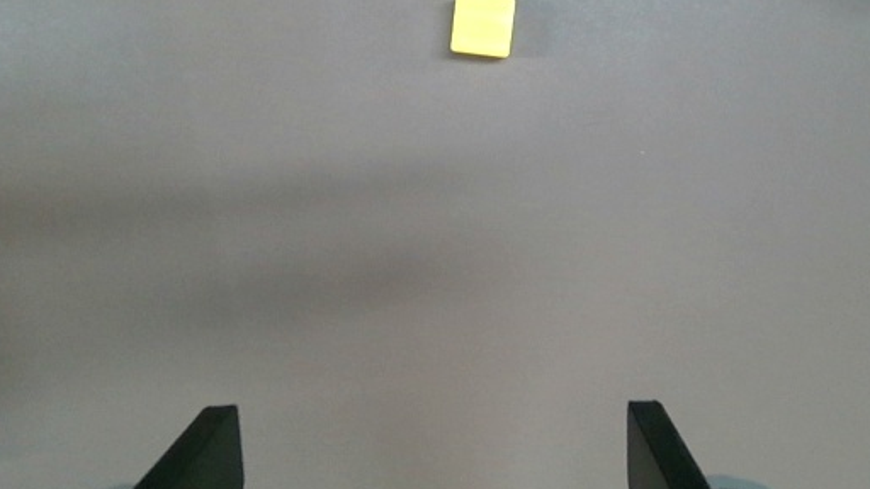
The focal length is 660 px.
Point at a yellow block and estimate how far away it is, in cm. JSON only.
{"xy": [480, 28], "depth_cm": 55.0}
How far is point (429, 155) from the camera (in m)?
0.610
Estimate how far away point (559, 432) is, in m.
0.656
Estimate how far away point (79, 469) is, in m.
0.667
